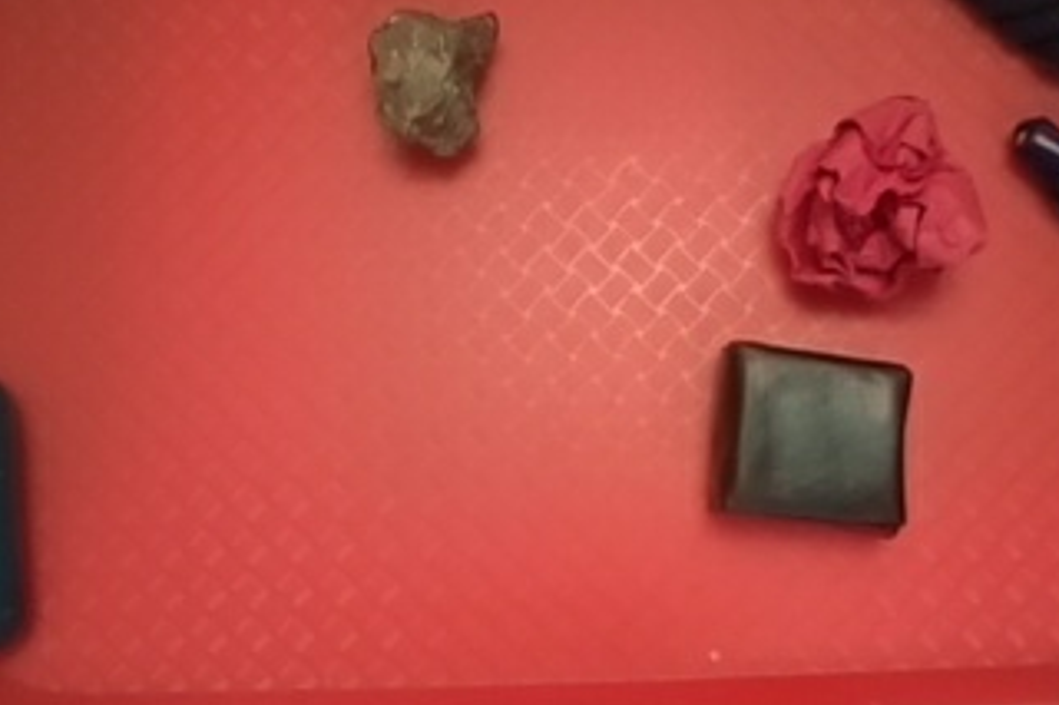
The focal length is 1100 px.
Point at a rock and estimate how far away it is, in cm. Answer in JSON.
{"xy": [435, 77], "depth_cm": 26.0}
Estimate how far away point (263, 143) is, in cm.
28.8
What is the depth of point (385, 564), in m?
0.281
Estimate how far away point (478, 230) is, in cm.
28.7
